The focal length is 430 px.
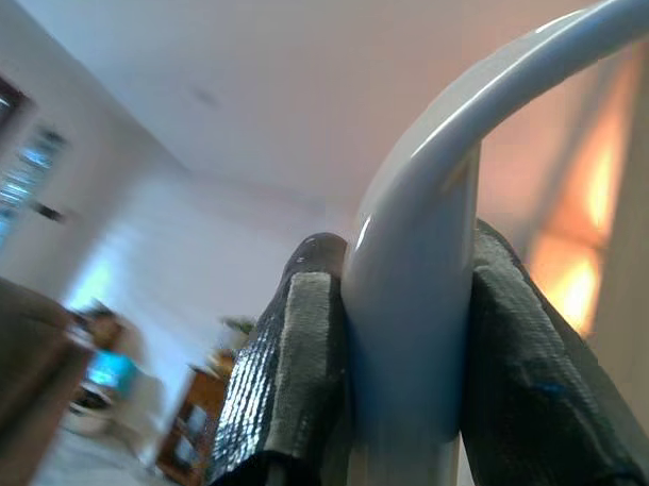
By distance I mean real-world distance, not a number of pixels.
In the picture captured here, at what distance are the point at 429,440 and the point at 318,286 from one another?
0.03m

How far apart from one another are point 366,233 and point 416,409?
31 millimetres

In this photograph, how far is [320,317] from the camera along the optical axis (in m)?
0.06

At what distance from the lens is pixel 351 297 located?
65 millimetres

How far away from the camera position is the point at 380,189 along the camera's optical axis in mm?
63

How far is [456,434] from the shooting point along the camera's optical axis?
0.07 metres

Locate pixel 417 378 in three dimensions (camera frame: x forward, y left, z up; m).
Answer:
(0.067, -0.014, -0.021)

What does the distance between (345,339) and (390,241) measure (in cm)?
1.6

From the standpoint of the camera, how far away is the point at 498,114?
6.0 cm

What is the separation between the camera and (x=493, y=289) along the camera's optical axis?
0.210 ft

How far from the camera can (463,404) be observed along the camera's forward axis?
0.07m

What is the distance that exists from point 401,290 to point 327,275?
14 millimetres

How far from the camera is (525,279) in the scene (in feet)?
0.22

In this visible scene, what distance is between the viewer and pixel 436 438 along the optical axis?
73mm

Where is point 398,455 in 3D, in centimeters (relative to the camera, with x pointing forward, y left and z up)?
(7.3, -1.3, -3.6)

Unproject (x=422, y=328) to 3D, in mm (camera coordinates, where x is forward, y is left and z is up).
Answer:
(64, -15, -13)
